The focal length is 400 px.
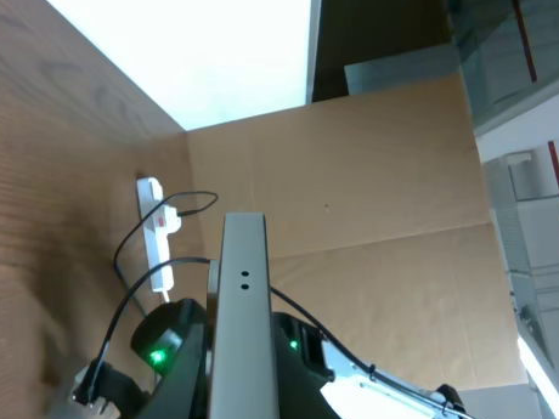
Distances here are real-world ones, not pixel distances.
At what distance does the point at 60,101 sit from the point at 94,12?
0.153 m

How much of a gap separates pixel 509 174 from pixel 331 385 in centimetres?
385.2

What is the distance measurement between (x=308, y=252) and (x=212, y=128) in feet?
1.487

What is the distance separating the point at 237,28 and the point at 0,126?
1.424ft

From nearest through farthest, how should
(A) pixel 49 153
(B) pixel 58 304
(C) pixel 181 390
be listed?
(C) pixel 181 390
(B) pixel 58 304
(A) pixel 49 153

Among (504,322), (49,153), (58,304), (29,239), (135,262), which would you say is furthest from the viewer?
(504,322)

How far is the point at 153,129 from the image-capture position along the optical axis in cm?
85.5

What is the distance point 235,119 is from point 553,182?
3.444m

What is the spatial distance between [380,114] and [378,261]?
40.5 cm

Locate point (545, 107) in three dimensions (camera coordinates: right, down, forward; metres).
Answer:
(1.679, -0.649, 2.626)

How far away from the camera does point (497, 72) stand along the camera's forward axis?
3.386m

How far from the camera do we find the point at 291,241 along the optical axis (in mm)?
1113

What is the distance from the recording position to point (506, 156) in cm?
365.0

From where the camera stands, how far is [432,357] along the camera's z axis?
1.071m

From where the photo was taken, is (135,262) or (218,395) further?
(135,262)

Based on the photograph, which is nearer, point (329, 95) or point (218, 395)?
point (218, 395)

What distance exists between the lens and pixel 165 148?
36.53 inches

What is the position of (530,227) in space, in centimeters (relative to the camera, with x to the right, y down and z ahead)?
(213.7, 15.6, 353.8)

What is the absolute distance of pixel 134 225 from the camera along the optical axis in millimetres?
659

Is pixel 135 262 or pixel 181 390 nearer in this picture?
pixel 181 390

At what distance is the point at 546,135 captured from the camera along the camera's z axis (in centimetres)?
329.3

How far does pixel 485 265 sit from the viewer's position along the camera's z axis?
1078mm

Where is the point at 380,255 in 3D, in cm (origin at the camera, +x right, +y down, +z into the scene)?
(27.1, 12.5, 109.7)
